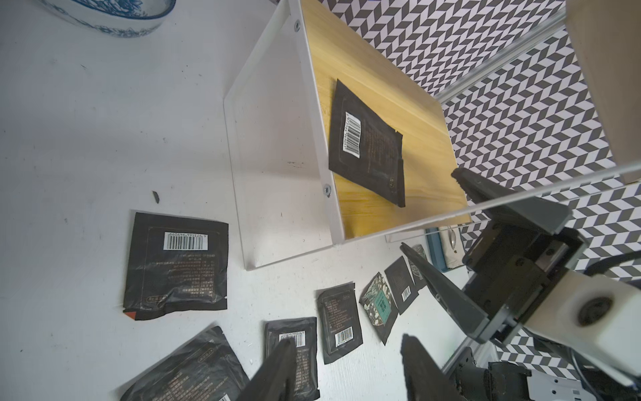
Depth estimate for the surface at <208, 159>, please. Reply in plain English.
In camera coordinates, the surface at <208, 159> has a depth of 26.4 centimeters.
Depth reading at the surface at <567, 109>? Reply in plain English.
The camera depth at the surface at <567, 109> is 60.1 centimeters.
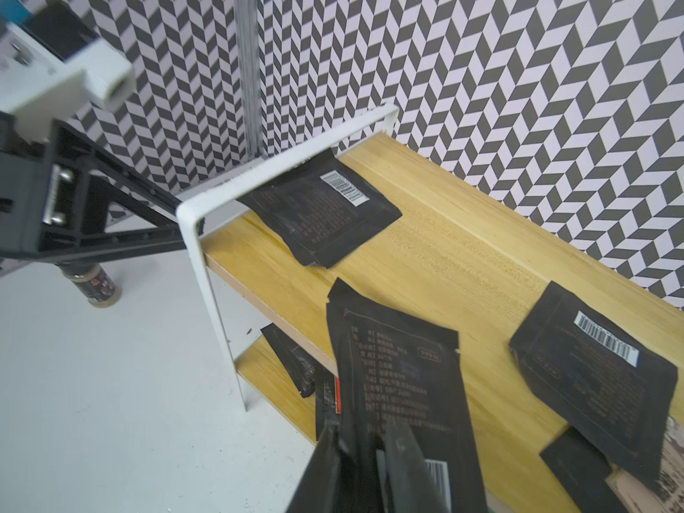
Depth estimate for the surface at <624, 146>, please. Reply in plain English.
In camera coordinates, the surface at <624, 146> has a depth of 36.3 centimeters.
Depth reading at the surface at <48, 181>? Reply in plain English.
The camera depth at the surface at <48, 181> is 14.7 centimeters.
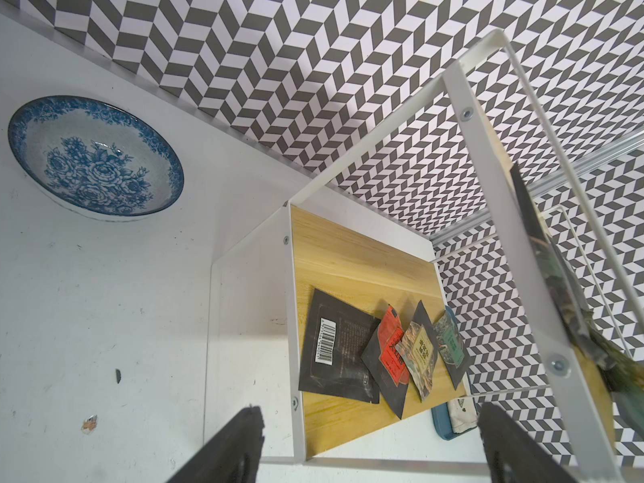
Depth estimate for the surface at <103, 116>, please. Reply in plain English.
In camera coordinates, the surface at <103, 116> has a depth of 30.5 centimeters.
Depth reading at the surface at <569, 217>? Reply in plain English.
The camera depth at the surface at <569, 217> is 65.2 centimeters.
